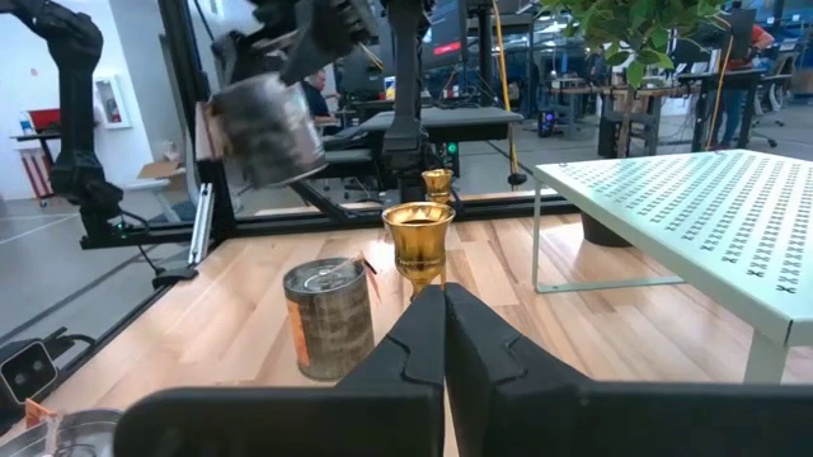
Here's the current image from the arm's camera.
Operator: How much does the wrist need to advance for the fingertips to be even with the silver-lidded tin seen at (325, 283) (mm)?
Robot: Approximately 217 millimeters
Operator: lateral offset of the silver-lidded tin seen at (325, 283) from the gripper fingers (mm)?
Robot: Left 78 millimeters
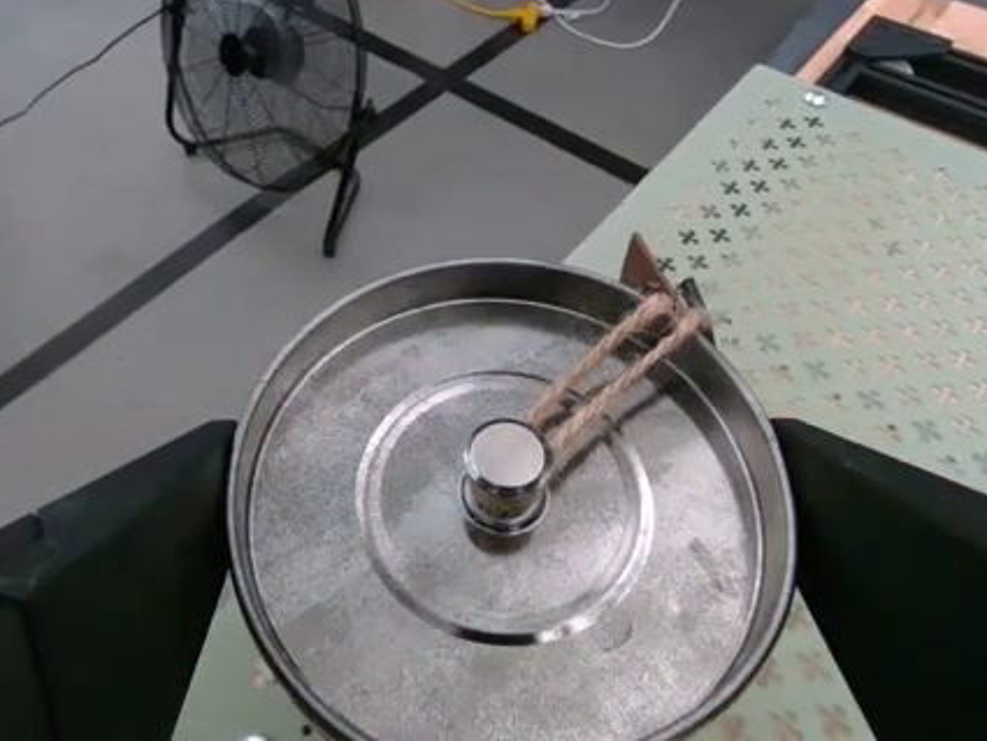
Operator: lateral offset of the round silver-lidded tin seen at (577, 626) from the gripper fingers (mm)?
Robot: Right 7 millimeters
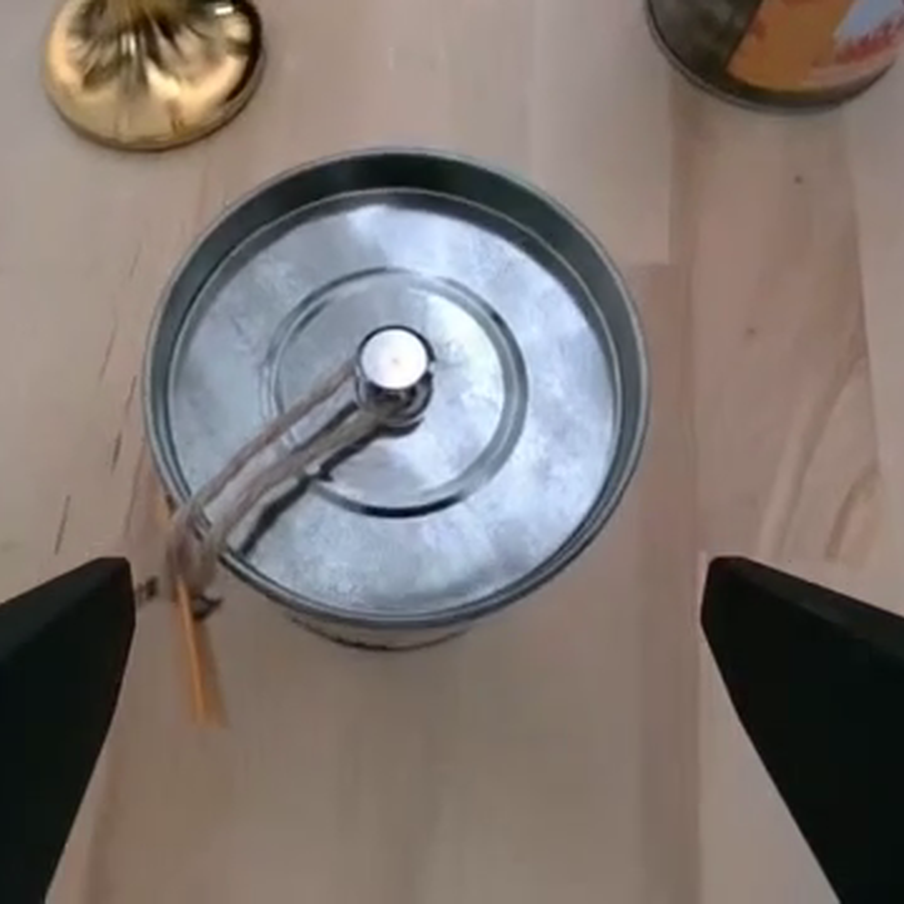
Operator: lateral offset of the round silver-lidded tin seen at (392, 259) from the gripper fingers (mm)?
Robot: Left 4 millimeters
